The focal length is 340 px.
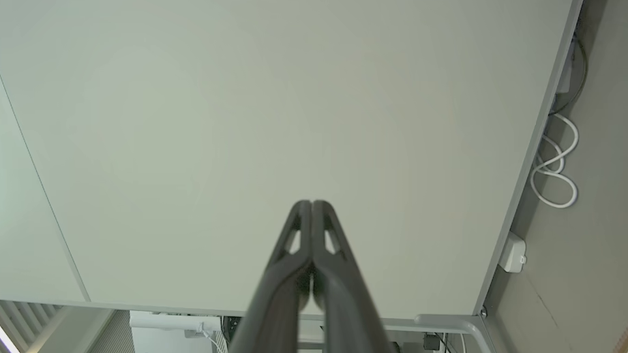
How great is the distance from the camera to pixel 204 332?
115.5 cm

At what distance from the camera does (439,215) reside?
0.814 m

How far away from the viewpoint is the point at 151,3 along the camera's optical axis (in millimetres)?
626

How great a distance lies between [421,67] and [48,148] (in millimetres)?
848

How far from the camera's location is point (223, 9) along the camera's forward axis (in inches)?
24.83

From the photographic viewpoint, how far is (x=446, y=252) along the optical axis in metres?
0.864

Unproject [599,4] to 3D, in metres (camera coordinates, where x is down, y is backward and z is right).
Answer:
(-0.335, -0.632, 0.553)

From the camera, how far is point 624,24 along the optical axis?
57.3 cm

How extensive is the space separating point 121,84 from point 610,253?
39.57 inches

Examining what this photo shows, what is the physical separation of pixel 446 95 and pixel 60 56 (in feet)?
2.580

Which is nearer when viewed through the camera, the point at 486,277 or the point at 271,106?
the point at 271,106

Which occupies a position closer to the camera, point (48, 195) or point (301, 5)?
point (301, 5)

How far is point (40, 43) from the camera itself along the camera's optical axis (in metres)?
0.659

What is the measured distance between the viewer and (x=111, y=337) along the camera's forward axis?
2.341 m

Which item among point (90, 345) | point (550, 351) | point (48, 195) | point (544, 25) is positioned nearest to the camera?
point (544, 25)

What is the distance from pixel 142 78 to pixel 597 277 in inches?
38.62

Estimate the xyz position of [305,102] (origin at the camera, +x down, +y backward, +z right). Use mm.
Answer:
(-154, -704, -19)

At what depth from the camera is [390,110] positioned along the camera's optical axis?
70.4 cm

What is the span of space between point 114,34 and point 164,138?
22.1 centimetres

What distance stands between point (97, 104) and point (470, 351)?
1.359 metres

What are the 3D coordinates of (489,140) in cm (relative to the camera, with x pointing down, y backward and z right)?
(-7.9, -72.4, 38.0)

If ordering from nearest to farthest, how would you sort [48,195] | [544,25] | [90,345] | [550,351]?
1. [544,25]
2. [550,351]
3. [48,195]
4. [90,345]
